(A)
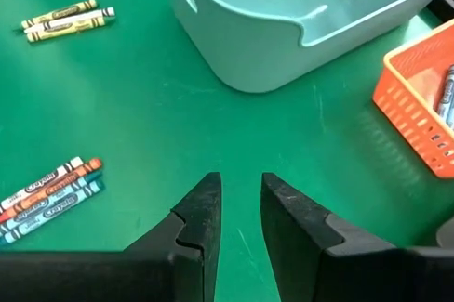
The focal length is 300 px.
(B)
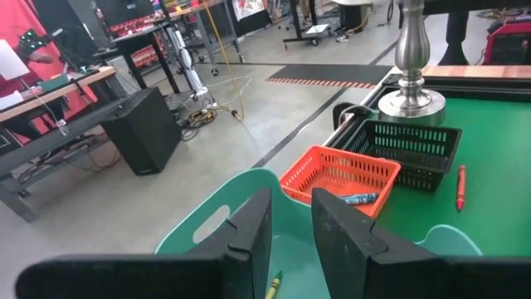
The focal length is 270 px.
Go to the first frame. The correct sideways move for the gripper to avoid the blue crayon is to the right.
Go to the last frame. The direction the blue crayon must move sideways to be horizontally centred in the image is left.
